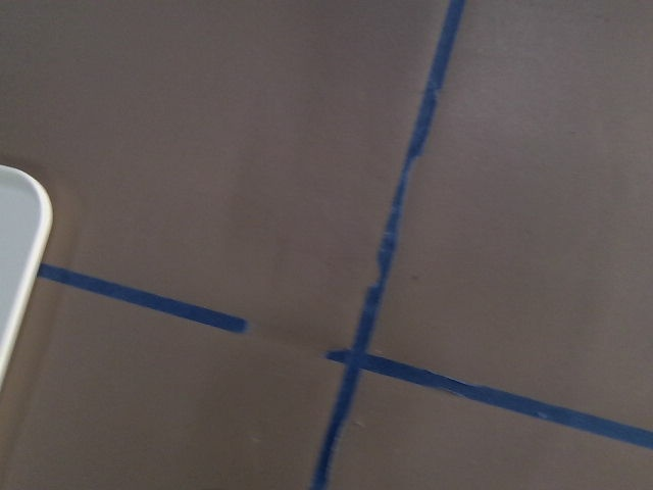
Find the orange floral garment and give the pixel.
Not in view
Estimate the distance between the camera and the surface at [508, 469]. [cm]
27.7 centimetres
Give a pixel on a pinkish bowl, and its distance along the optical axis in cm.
Not in frame
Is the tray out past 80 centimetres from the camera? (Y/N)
N
